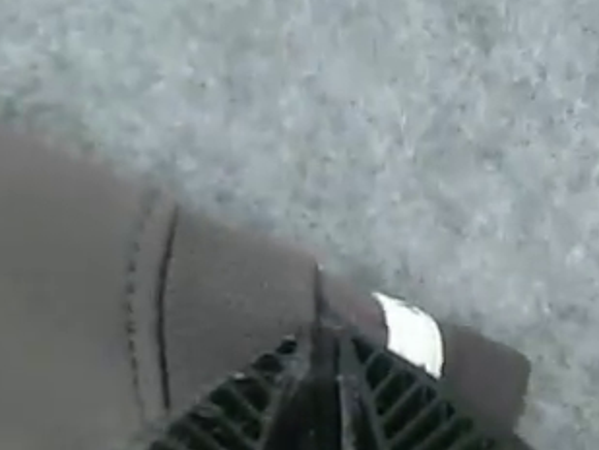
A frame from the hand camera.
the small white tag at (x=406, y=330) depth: 13 centimetres
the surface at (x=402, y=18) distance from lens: 14 centimetres
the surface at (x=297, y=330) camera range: 13 centimetres
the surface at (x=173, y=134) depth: 14 centimetres
